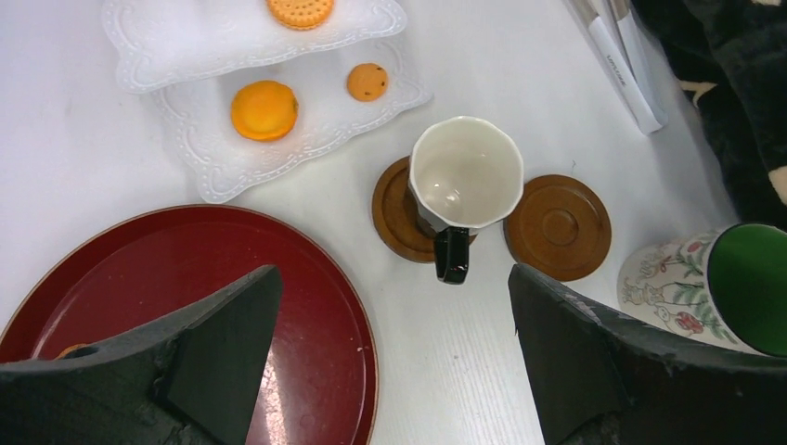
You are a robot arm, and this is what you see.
the white mug at <466, 158> left-right offset from the fingertips - right 0.056m
sideways offset of the dark red tray at <165, 259> from fingertips - left 0.208m
the floral mug at <703, 282> horizontal side vs hand - right
the brown coaster at <394, 208> from gripper fingertips - 0.239m
the white mug at <466, 158> forward separation from the jaw tips along the gripper's pointing direction - 0.161m
end effector approach offset of the floral mug at <703, 282> - 0.072m
